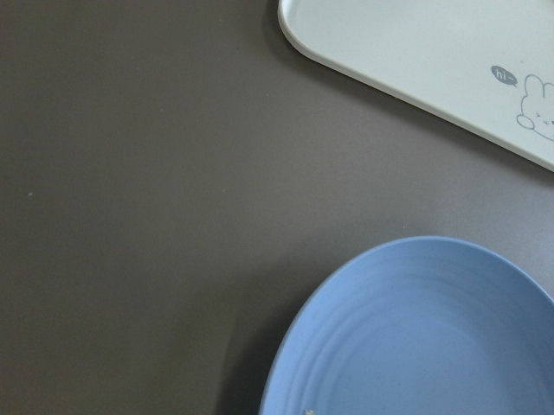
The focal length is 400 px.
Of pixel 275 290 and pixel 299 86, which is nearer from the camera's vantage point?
pixel 275 290

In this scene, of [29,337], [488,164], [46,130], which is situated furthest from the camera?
[488,164]

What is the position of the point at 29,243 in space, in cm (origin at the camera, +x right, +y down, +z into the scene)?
(-12.1, 1.6, 19.6)

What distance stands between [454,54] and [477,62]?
24 mm

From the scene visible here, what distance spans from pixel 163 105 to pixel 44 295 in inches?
4.79

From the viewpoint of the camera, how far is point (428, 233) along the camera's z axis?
0.274 metres

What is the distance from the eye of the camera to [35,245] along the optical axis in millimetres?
197

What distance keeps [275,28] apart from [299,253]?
0.161 meters

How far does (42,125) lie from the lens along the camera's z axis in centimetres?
21.5

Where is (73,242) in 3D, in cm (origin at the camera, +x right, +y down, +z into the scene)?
(-10.3, 1.6, 20.3)

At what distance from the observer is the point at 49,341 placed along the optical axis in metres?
0.187

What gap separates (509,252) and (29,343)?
0.998 ft

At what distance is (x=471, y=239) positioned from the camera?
28.5 centimetres

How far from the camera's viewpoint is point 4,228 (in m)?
0.195

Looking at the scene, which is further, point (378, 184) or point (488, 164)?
point (488, 164)

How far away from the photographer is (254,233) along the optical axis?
0.770 ft

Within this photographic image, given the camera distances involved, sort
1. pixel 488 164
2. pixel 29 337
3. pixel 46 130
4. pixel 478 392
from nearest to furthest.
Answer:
pixel 29 337 < pixel 46 130 < pixel 478 392 < pixel 488 164

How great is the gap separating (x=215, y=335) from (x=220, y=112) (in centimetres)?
13.3

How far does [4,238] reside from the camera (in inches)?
7.63

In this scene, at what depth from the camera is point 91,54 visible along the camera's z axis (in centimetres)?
23.5

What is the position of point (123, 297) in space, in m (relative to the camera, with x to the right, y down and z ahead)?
(-0.077, 0.044, 0.202)

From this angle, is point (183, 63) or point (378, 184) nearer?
point (183, 63)

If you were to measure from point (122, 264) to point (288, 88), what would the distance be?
6.10 inches
